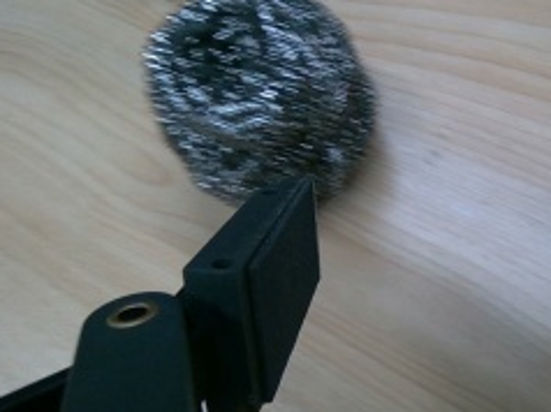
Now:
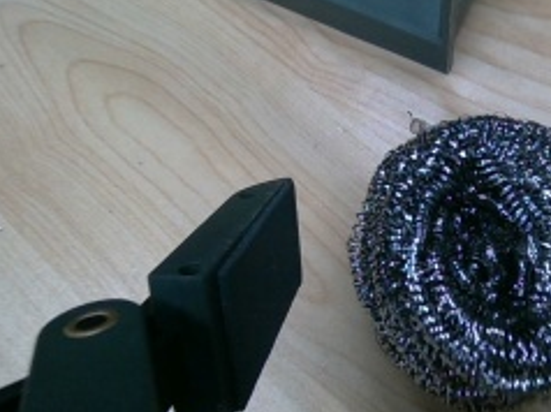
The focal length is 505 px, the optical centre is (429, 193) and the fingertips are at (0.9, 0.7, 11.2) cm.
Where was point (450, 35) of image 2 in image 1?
out of view
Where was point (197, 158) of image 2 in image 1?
[59, 103]
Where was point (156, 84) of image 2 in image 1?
[21, 57]
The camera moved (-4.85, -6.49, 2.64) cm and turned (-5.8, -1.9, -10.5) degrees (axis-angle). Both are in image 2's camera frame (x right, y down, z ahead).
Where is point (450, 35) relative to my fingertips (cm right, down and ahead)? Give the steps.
Same point in image 1: out of view, so can't triangulate
Estimated depth ≈ 15.5 cm
Right of the camera = (x − centre x) × depth / focal length = (450 − 429) × 15.5 / 505 = 0.6 cm
Down from the camera = (y − centre y) × depth / focal length = (35 − 193) × 15.5 / 505 = -4.8 cm
From the fingertips = (right, down, depth) − fingertips = (0.6, -4.8, 15.5) − (0.9, 0.7, 11.2) = (-0.3, -5.5, 4.3) cm
If I closed now, would that point be between the fingertips? no
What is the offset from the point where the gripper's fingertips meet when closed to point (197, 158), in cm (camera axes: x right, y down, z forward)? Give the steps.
Same point in image 1: (59, 103)
Lens distortion: small
With the camera's turn undone = (59, 103) rotated by (5.8, 1.9, 10.5) degrees = (101, -14)
Parallax in y = -14 − 158 = -172 px
Pixels from centre = -14 − 193 = -207 px
Depth = (focal length × move down − pixels from centre × move ahead) / parallax = (505 × (-6.49) − (-207) × 2.64) / (-172) = (-3277.45 − (-546.48)) / (-172) = -2730.97 / (-172) = 15.9 cm
Right of the camera = (x − centre x) × depth / focal length = (197 − 429) × 15.9 / 505 = -7.3 cm
Down from the camera = (y − centre y) × depth / focal length = (158 − 193) × 15.9 / 505 = -1.1 cm
From the fingertips = (right, down, depth) − fingertips = (-7.3, -1.1, 15.9) − (0.9, 0.7, 11.2) = (-8.2, -1.8, 4.7) cm
If I closed now, would that point be between the fingertips? no
